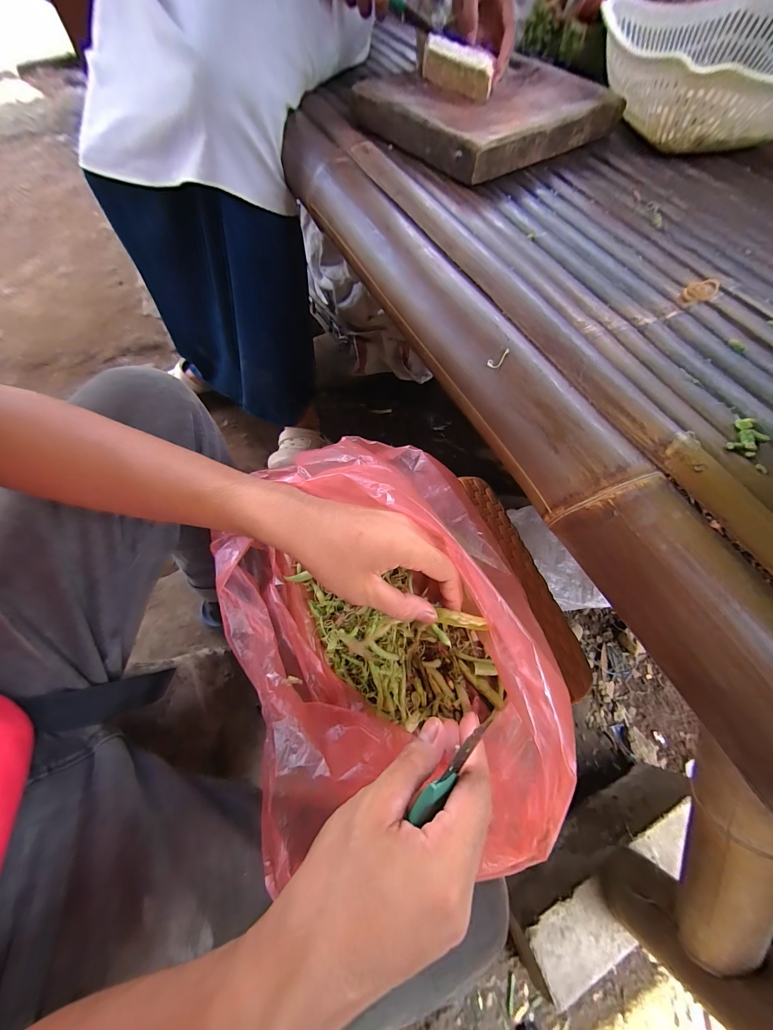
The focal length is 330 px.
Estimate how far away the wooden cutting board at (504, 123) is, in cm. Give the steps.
Edge pixels: (361, 128), (618, 97)
Actual size ≈ 35.1 cm
Size in pixels = √((618 − 361)² + (128 − 97)²) = 259 px
Distance = focal length × actual size ÷ size in pixels = 330 × 35.1 ÷ 259 = 44.7 cm
